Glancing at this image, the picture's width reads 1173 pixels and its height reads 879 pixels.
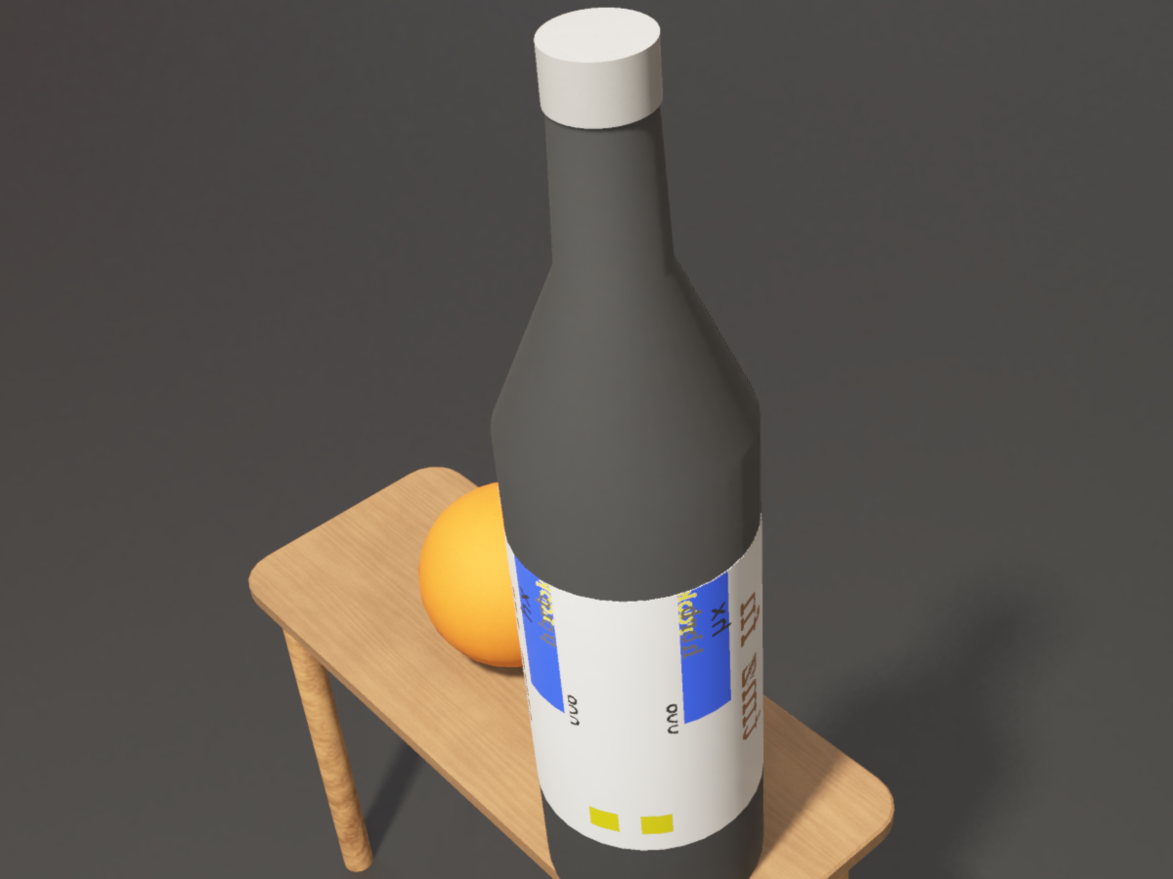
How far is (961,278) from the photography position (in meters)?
1.156

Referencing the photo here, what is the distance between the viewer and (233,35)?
156.9 centimetres

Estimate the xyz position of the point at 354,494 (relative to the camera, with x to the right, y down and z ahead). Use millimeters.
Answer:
(-144, 34, 1018)

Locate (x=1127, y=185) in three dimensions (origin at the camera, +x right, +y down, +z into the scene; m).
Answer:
(0.409, -0.192, 1.238)

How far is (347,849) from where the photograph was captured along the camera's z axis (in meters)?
0.784

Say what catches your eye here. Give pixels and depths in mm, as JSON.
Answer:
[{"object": "bottle", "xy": [630, 498], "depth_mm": 432}]

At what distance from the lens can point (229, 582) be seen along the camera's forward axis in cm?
96.3

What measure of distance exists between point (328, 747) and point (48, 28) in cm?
111.0

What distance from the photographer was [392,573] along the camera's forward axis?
2.271 ft

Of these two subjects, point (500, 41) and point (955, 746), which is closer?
point (955, 746)

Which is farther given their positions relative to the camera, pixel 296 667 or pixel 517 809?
pixel 296 667

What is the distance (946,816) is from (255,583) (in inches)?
13.85

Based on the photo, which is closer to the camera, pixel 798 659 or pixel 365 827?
pixel 365 827

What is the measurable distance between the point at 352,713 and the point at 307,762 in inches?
1.49

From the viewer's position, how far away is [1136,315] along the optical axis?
110.6 centimetres

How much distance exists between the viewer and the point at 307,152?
1373 millimetres

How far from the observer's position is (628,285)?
0.416 metres

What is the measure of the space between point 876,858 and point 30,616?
0.501 metres
